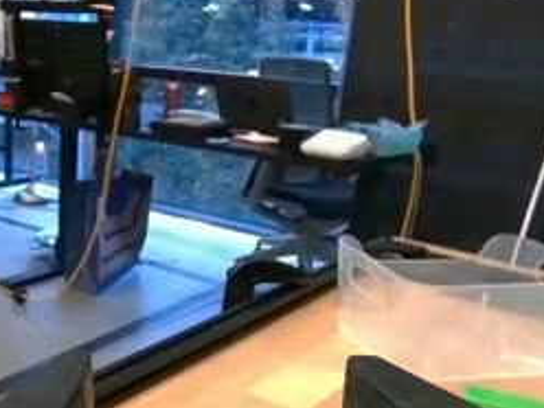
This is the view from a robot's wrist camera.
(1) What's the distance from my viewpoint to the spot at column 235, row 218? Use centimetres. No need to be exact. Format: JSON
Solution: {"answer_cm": 366}
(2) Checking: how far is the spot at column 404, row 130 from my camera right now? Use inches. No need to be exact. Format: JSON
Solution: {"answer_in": 93}
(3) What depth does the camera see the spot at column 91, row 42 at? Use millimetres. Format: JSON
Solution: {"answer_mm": 2429}
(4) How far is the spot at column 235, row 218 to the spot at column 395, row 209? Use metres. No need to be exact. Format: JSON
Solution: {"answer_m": 1.24}
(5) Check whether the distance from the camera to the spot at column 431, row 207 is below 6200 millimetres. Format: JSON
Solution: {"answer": true}
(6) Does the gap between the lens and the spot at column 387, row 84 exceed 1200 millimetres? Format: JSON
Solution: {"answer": true}
